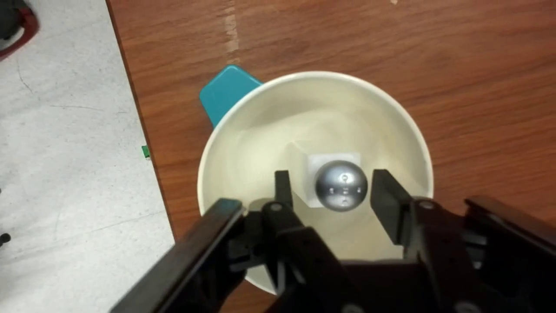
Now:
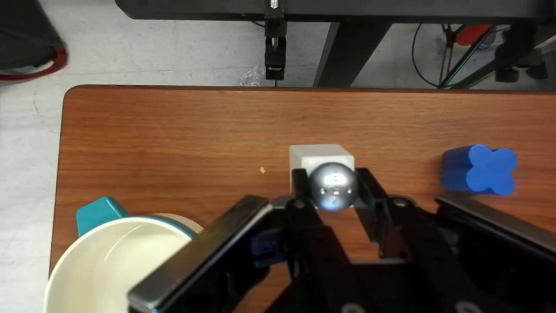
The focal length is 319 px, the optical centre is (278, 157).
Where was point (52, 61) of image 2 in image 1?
[22, 28]
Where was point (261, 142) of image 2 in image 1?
out of view
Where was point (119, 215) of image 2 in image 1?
[256, 82]
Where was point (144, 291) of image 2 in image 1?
on the gripper
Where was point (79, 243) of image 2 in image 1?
[219, 130]
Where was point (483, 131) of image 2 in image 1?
out of view
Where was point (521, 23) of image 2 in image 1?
out of view
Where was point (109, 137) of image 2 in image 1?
[182, 14]
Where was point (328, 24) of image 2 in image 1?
out of view
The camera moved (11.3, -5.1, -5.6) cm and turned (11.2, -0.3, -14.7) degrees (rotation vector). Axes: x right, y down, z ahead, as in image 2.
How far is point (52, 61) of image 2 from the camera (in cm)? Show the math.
Same point in image 1: (22, 28)
Lens distortion: small
Without the rotation = (22, 28) rotated by (-11.2, 0.3, 14.7) degrees = (74, 41)
Shift in x = 74 − 52 = 22 px
Pixels from centre = 74 − 278 = -204 px
Depth = (focal length × move right − pixels from centre × move ahead) ÷ shift = (319 × 11.3 − (-204) × (-5.6)) ÷ 22 = (3604.7 − 1142.4) ÷ 22 = 2462.3 ÷ 22 = 111.9 cm
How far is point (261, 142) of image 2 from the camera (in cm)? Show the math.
Same point in image 1: out of view, so can't triangulate
Depth ≈ 29.3 cm
